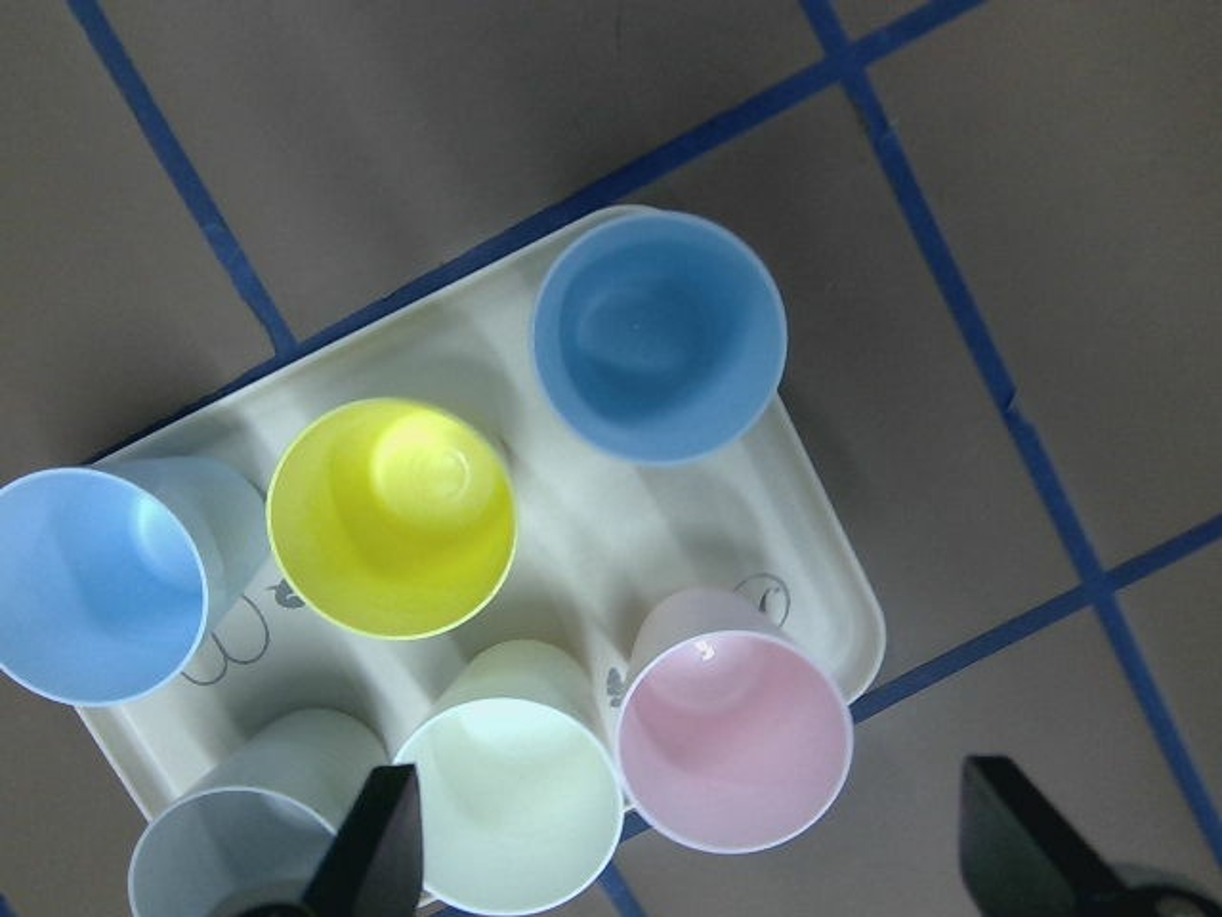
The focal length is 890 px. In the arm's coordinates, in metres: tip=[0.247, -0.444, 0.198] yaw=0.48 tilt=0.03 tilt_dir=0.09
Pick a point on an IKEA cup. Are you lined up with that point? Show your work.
IKEA cup: pixel (125, 554)
Where the gripper would land: (639, 544)
Error right in the image ≈ -0.198 m
Error up in the image ≈ 0.005 m
Image right, in the arm's axes = (cos(yaw), sin(yaw)) = (cos(0.48), sin(0.48)) = (0.887, 0.462)
Image up, in the arm's axes = (-sin(yaw), cos(yaw)) = (-0.462, 0.887)
Move = error right * image right + error up * image up = -0.198 * (0.887, 0.462) + 0.005 * (-0.462, 0.887) = (-0.178, -0.087) m
Goal = tip + move = (0.247, -0.444) + (-0.178, -0.087) = (0.069, -0.531) m
Length of the move = sqrt((-0.178)^2 + (-0.087)^2) = 0.198 m
Lined up (within 0.02 m)? 0.198 >= 0.02, so no
